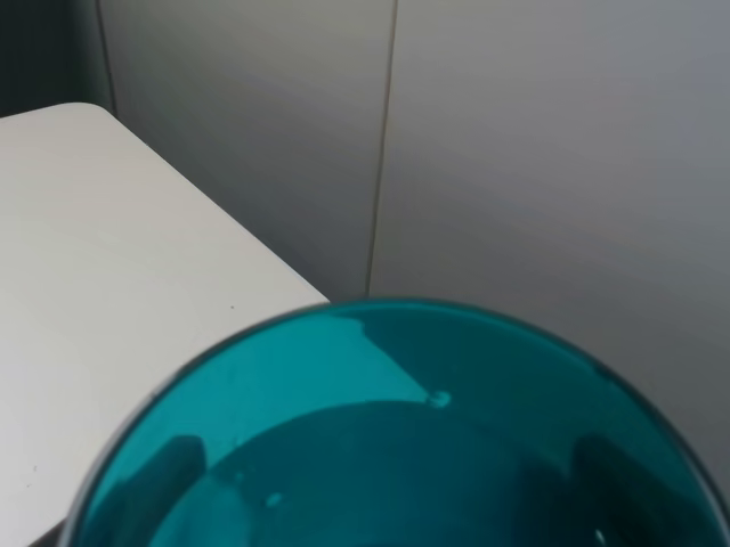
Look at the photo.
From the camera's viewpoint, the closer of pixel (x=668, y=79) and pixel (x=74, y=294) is pixel (x=668, y=79).
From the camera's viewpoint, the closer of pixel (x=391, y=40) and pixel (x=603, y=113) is pixel (x=603, y=113).
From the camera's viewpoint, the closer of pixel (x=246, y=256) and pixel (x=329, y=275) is pixel (x=246, y=256).
